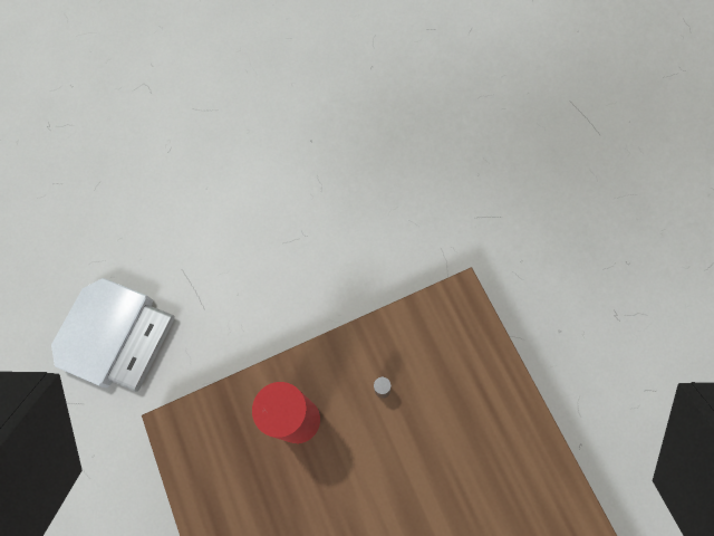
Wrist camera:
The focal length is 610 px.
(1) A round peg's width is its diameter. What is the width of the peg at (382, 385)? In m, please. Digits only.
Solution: 0.006
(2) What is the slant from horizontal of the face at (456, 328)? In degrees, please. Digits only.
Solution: 0
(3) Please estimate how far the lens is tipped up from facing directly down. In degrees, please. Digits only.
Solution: 19
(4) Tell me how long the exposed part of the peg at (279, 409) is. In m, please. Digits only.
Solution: 0.038
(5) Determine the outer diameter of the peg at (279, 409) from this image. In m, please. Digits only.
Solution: 0.016
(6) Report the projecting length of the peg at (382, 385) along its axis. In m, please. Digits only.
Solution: 0.011
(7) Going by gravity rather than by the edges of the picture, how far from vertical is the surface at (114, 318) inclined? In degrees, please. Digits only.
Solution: 90
